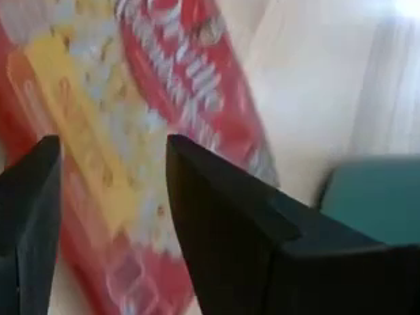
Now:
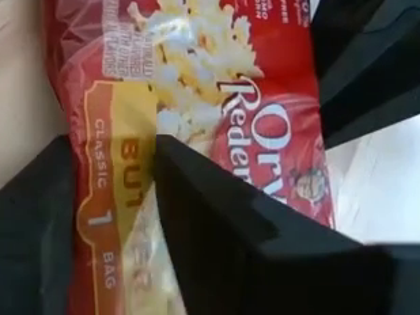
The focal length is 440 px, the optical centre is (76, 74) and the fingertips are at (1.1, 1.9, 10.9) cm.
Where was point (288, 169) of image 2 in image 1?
[189, 27]
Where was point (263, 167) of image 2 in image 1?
[169, 40]
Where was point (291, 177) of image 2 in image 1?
[193, 33]
